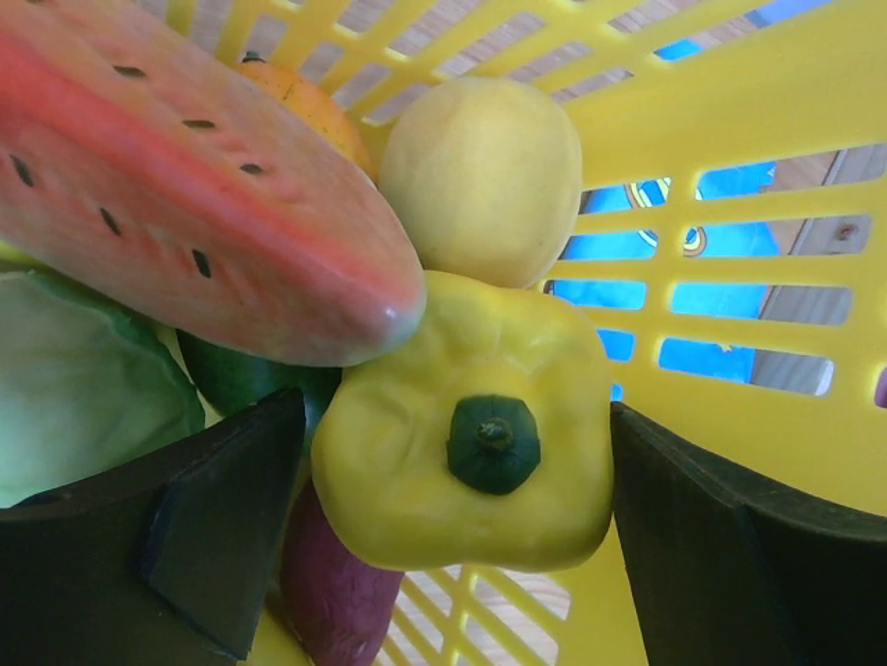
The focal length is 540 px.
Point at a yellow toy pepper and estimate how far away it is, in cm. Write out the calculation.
Position in the image: (460, 451)
Edges: (322, 419), (608, 422)
Size in pixels = sqrt((608 - 322)**2 + (422 - 419)**2) = 286 px
Physical size ~ 6.2 cm
Depth = focal length * physical size / size in pixels = 540 * 6.2 / 286 = 11.7 cm
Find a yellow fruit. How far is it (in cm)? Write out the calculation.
Position in the image: (481, 158)
Edges: (384, 153), (578, 200)
Size in pixels = sqrt((578 - 384)**2 + (200 - 153)**2) = 200 px
Physical size ~ 5.5 cm
Depth = focal length * physical size / size in pixels = 540 * 5.5 / 200 = 14.8 cm
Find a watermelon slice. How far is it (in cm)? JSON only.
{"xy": [168, 186], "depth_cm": 7.7}
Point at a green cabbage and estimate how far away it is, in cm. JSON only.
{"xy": [97, 394], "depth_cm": 12.1}
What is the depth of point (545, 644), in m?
0.16
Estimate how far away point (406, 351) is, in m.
0.11
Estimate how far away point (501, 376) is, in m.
0.12
